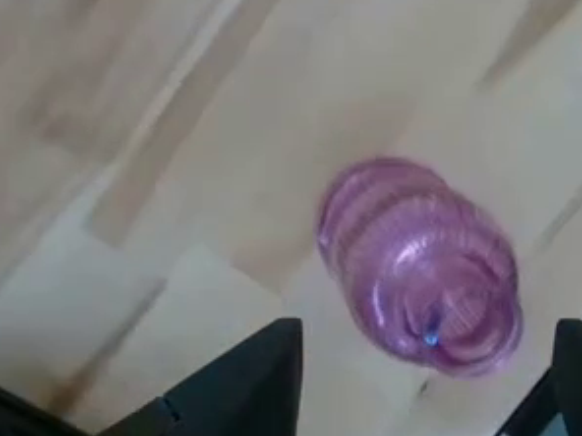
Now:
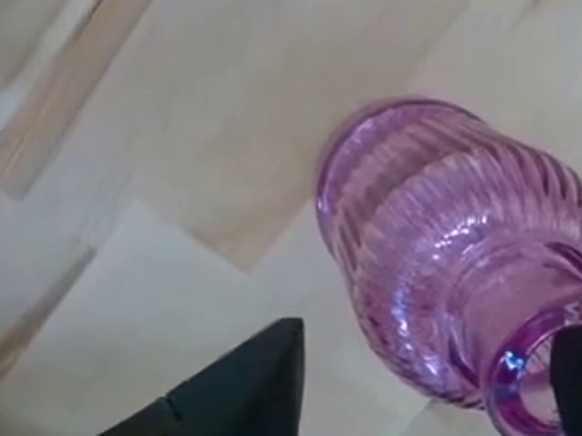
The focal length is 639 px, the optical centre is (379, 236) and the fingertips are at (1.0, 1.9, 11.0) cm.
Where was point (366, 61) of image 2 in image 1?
[358, 134]
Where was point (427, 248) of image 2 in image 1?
[389, 264]
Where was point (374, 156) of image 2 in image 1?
[357, 202]
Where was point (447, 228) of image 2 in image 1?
[401, 250]
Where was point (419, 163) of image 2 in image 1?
[384, 206]
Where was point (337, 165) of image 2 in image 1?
[333, 210]
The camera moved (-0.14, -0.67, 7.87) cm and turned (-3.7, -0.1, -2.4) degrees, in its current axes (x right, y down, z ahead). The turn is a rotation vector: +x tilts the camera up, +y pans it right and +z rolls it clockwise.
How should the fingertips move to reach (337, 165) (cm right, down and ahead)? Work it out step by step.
Match in image 1: (333, 210)
Lens distortion: small
Corrected for the turn = (333, 210) rotated by (3.7, 0.1, 2.4) degrees = (336, 167)
Shift in y = 167 - 165 = 2 px, too small to triangulate
Depth by eye ≈ 19.8 cm
Right of the camera = (x - centre x) × depth / focal length = (337 - 379) × 19.8 / 639 = -1.3 cm
Down from the camera = (y - centre y) × depth / focal length = (165 - 236) × 19.8 / 639 = -2.2 cm
Offset = (right, down, depth) - fingertips = (-1.3, -2.2, 19.8) - (1.0, 1.9, 11.0) = (-2.3, -4.1, 8.8) cm
Between the fingers? no
